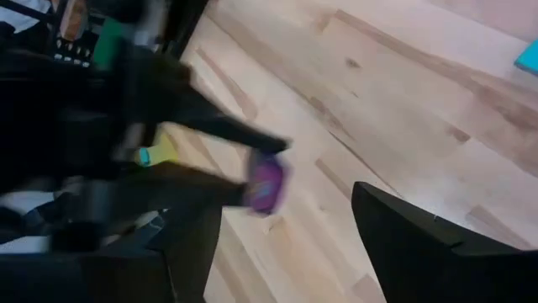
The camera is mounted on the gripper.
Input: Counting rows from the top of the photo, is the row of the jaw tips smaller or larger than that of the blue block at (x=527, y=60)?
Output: larger
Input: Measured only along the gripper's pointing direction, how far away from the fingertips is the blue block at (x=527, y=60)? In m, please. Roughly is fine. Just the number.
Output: 0.14
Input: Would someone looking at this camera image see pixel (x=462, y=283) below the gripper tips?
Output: yes
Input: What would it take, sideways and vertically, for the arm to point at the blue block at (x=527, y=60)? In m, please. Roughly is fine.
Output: 0.21 to the right and 0.05 up
